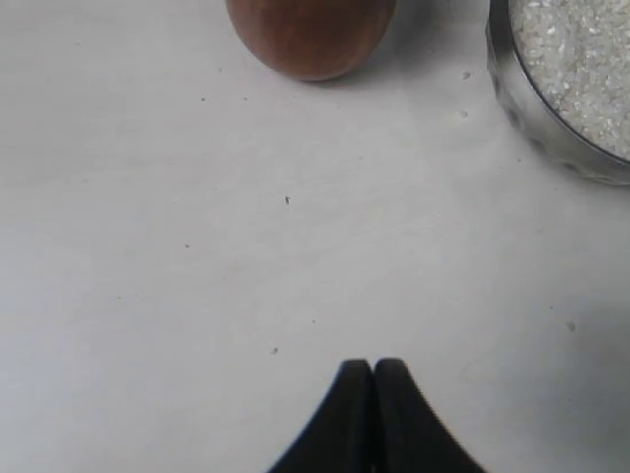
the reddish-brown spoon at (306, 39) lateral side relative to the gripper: Left.
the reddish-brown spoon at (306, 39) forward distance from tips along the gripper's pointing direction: 14.5 cm.
